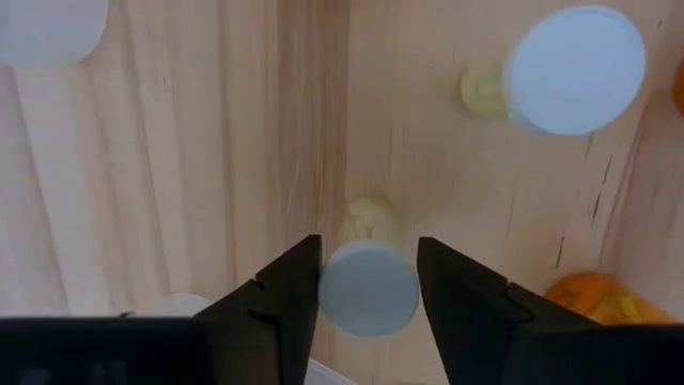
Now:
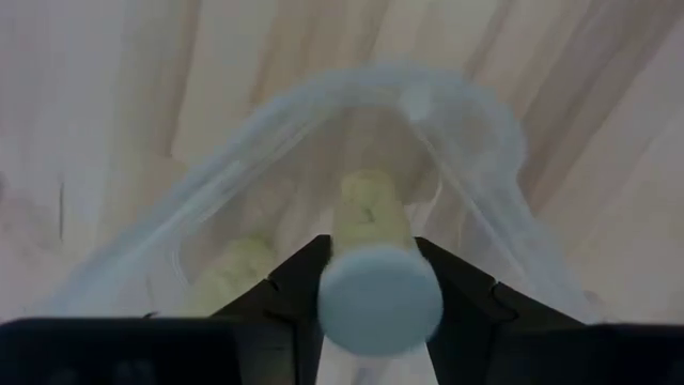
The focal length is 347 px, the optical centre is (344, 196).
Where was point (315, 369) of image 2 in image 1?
on the gripper
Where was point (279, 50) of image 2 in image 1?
[108, 285]
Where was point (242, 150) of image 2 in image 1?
hidden
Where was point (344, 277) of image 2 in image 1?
moved
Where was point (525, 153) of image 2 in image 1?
hidden
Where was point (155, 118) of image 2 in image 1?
hidden
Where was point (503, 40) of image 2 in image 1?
[238, 235]
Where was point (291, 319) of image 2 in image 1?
on the gripper
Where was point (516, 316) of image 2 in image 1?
on the gripper
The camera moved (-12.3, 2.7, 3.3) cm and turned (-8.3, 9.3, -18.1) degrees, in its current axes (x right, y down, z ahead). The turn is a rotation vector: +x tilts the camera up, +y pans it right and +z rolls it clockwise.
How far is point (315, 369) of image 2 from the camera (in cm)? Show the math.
In image 1: it moves with the camera, so can't triangulate
Depth by eye ≈ 8.3 cm
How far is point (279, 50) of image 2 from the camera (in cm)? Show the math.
In image 1: (108, 285)
Lens distortion: small
Corrected for the turn = (108, 285) rotated by (8.3, -9.3, 18.1) degrees = (8, 146)
Parallax in x = 8 − 279 = -271 px
Pixels from centre = 8 − 344 = -336 px
Depth = (focal length × move right − pixels from centre × move ahead) ÷ parallax = (347 × (-12.3) − (-336) × 3.3) ÷ (-271) = (-4268.1 − (-1108.8)) ÷ (-271) = -3159.3 ÷ (-271) = 11.7 cm
